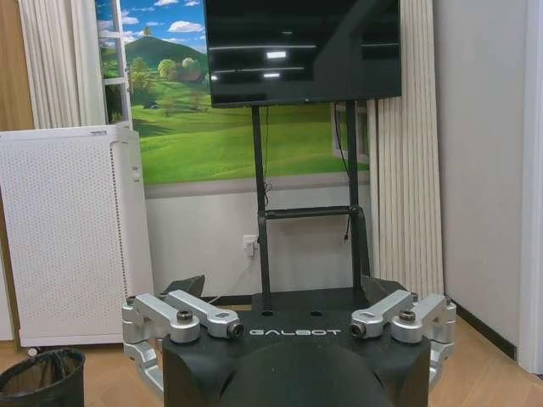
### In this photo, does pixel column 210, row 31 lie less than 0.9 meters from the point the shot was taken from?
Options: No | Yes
No

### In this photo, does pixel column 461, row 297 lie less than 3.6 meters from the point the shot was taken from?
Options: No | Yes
Yes

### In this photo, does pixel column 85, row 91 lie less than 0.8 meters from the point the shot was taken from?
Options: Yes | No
No

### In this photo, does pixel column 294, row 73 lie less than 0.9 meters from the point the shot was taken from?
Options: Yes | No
No

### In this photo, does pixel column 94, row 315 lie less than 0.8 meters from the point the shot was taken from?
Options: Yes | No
No

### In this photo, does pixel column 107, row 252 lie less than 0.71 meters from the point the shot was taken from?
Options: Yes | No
No

